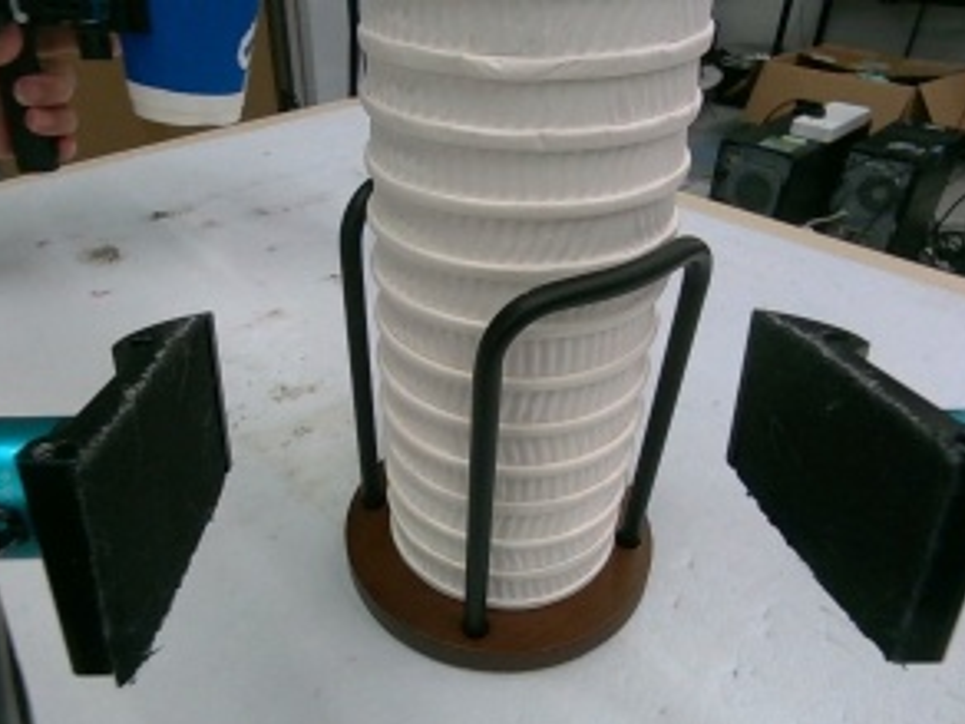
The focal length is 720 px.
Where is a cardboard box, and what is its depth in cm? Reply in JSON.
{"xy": [910, 90], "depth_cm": 207.4}
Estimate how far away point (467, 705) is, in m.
0.211
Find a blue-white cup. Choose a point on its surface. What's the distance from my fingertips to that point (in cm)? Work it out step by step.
Where the fingertips would meet: at (480, 437), depth ≈ 11.2 cm
Blue-white cup: at (186, 57), depth ≈ 35.3 cm
Ahead = object depth - fingertip depth = 35.3 - 11.2 = 24.1 cm
Right of the fingertips ≈ -12.6 cm
Down from the fingertips ≈ -17.3 cm
Straight-line distance = √(ahead² + right² + down²) = √(24.1² + (-12.6)² + (-17.3)²) = 32.2 cm
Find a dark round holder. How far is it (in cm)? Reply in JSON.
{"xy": [477, 636], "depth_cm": 21.5}
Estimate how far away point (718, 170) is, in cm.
159.1
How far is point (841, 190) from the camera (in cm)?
159.8
